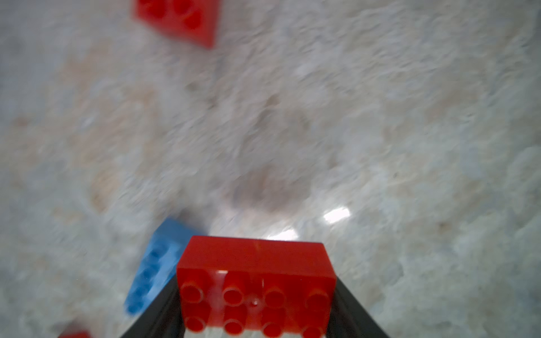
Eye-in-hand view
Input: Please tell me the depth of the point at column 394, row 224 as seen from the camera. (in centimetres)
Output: 12.4 centimetres
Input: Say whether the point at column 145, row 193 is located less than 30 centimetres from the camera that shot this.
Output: yes
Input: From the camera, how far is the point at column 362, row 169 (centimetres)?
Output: 11.5 centimetres
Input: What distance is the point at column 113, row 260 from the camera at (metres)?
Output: 0.144 metres
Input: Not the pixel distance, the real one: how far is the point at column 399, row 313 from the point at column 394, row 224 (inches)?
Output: 2.9 inches
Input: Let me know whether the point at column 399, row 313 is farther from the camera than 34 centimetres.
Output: no
